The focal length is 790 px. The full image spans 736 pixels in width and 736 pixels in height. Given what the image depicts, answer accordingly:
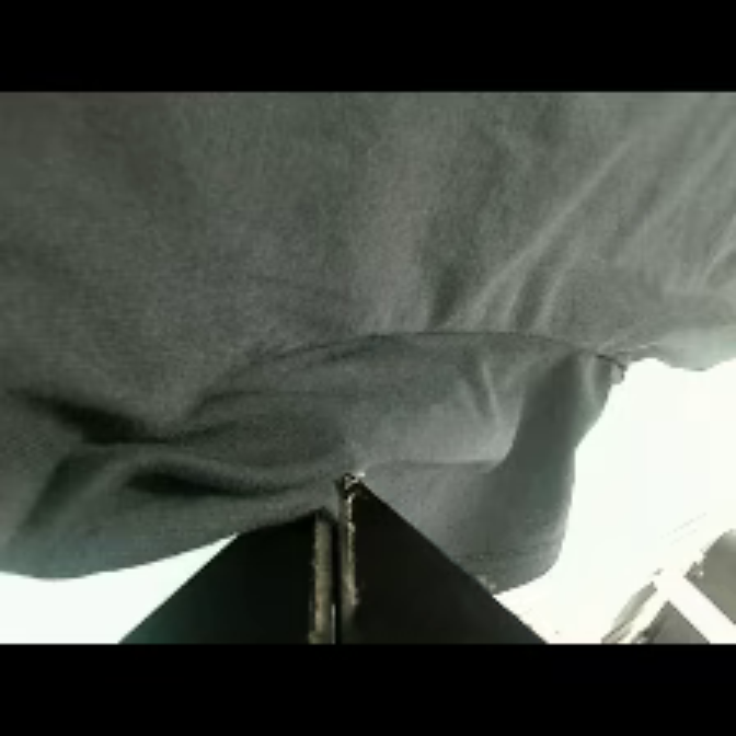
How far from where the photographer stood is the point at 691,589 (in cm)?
59.3

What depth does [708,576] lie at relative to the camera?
0.608m

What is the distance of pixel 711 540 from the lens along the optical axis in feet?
1.956
